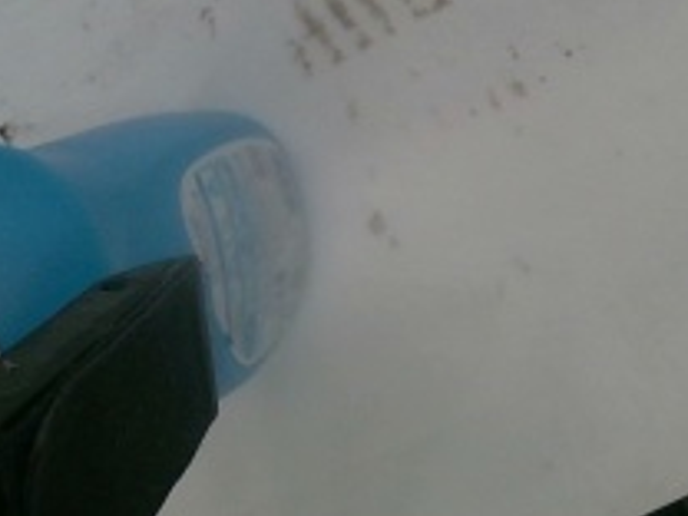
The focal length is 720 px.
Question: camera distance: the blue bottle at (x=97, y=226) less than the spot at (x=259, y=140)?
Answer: yes

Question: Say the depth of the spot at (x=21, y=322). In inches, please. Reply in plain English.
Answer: The depth of the spot at (x=21, y=322) is 4.7 inches.

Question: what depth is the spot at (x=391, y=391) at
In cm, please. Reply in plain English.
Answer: In camera coordinates, the spot at (x=391, y=391) has a depth of 29.6 centimetres.

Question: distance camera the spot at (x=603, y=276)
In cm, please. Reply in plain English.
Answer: The distance from the camera to the spot at (x=603, y=276) is 27.3 centimetres.

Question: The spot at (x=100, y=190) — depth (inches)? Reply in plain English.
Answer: The depth of the spot at (x=100, y=190) is 5.5 inches.

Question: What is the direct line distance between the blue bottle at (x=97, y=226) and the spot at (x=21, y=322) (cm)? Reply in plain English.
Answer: The distance of the blue bottle at (x=97, y=226) from the spot at (x=21, y=322) is about 2.2 centimetres.

